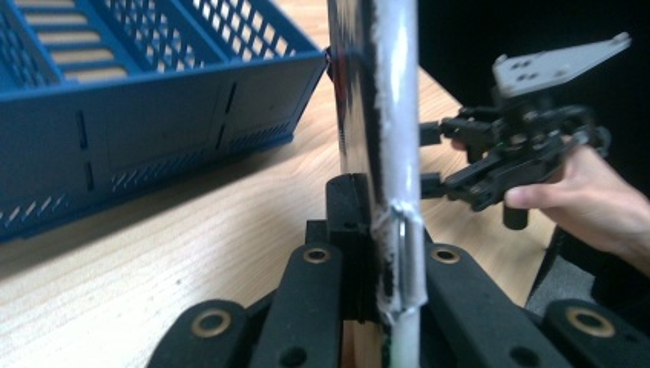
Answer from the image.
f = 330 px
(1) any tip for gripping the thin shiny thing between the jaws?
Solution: grip gently, avoid tearing the wrap
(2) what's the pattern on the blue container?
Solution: It has rows of cut-out slots and diamond-shaped holes.
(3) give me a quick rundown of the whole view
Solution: A black gripper is holding a thin, shiny item edge-on over a light wood surface. A blue plastic basket with openings sits on the left. On the right, a person's hand holds another black gripper device with a flat plate on top.
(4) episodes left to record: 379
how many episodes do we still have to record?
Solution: 379 episodes
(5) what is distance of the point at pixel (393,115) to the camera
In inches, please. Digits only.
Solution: 2.0
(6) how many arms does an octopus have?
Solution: eight
